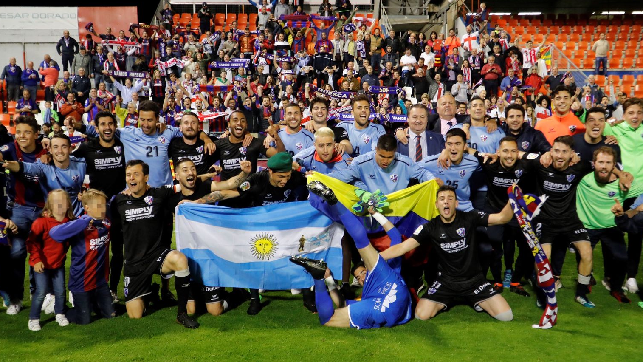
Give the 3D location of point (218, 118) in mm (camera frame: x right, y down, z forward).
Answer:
(-3079, -1859, 15699)

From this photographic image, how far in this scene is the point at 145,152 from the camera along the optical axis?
23.1 ft

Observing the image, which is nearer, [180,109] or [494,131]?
[494,131]

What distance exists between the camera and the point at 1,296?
6.81 m

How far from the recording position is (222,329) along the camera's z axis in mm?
5613

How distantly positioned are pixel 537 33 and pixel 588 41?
2347mm

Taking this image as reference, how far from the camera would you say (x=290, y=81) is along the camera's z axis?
1768cm

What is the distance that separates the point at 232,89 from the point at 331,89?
314 cm

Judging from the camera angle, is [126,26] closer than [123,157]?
No

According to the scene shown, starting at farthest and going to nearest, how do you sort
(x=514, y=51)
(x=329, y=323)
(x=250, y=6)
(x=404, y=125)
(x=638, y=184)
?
(x=250, y=6) → (x=514, y=51) → (x=404, y=125) → (x=638, y=184) → (x=329, y=323)

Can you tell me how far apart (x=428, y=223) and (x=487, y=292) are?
1.00 m

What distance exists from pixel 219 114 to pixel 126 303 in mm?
10125

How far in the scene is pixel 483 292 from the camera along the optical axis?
5.84 meters

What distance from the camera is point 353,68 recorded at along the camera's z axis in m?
18.8

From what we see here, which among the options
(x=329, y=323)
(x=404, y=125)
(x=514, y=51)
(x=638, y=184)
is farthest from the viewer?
(x=514, y=51)

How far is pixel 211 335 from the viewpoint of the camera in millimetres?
5444

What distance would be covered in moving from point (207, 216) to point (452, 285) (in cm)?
292

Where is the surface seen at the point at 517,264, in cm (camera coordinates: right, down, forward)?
(255, 109, 690)

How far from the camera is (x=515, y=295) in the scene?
6.65 m

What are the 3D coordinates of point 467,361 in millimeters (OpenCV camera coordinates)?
(1316, 1631, 4777)

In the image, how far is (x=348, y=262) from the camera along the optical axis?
21.6ft

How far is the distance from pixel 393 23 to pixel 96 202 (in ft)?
76.3

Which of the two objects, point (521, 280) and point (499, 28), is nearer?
point (521, 280)
